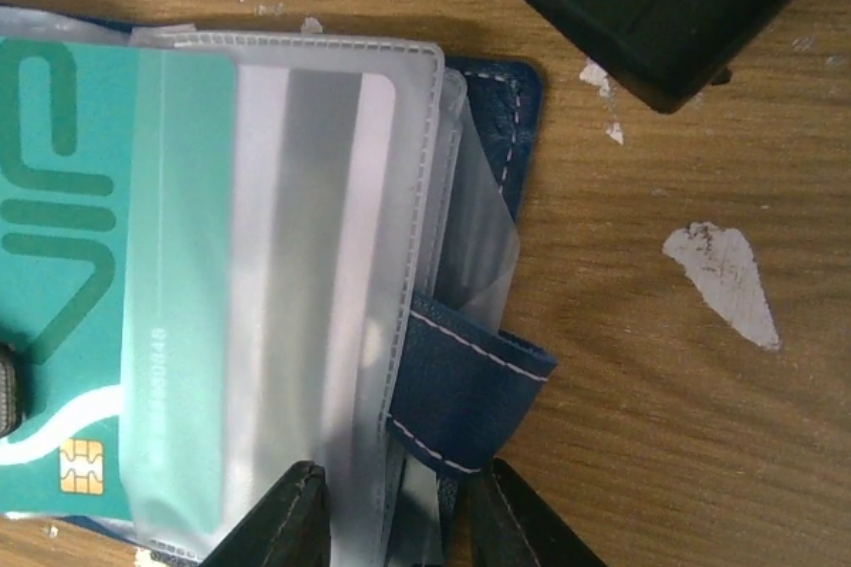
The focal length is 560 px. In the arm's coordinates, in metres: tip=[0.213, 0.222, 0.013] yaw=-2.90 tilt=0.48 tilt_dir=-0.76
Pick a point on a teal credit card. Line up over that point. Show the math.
Teal credit card: pixel (44, 118)
Where the gripper would land: (401, 493)
Offset right in the picture ≈ -0.058 m
Offset up in the picture ≈ 0.065 m
Picture right, in the arm's axes = (cos(yaw), sin(yaw)) = (cos(-2.90), sin(-2.90)) = (-0.971, -0.239)
Picture up, in the arm's axes = (-sin(yaw), cos(yaw)) = (0.239, -0.971)
Move = offset right × picture right + offset up × picture up = -0.058 × (-0.971, -0.239) + 0.065 × (0.239, -0.971) = (0.072, -0.049) m
Goal = tip + move = (0.213, 0.222) + (0.072, -0.049) = (0.285, 0.173) m
Distance to move = √(0.072² + (-0.049)²) = 0.087 m
Already lined up (within 0.02 m)? 0.087 ≥ 0.02, so no
